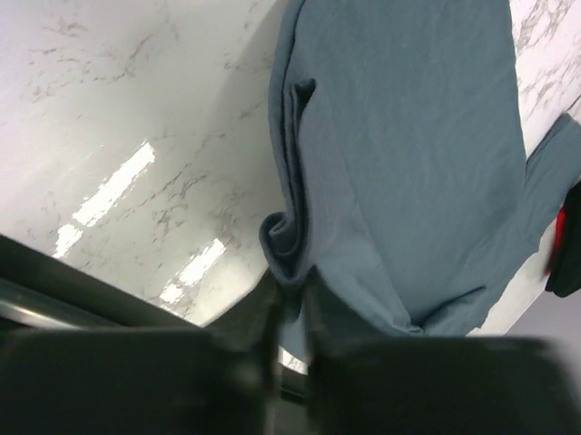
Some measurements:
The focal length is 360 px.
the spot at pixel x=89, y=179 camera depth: 19.5 centimetres
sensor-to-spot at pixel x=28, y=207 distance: 18.5 centimetres
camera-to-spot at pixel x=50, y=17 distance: 15.5 centimetres
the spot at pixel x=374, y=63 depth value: 26.0 centimetres
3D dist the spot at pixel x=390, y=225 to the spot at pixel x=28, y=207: 29.6 centimetres
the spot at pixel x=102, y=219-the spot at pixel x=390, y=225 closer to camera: The spot at pixel x=102, y=219
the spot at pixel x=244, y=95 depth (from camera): 21.9 centimetres
